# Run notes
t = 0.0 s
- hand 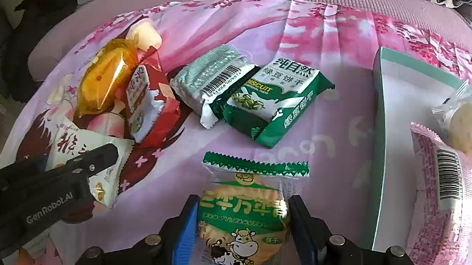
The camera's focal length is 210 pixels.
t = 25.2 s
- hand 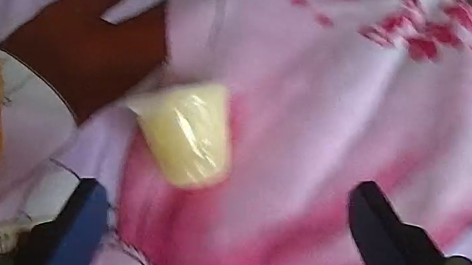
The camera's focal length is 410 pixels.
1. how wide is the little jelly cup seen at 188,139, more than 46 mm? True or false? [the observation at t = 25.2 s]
False
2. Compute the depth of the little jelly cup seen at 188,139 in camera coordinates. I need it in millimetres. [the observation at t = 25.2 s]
146 mm
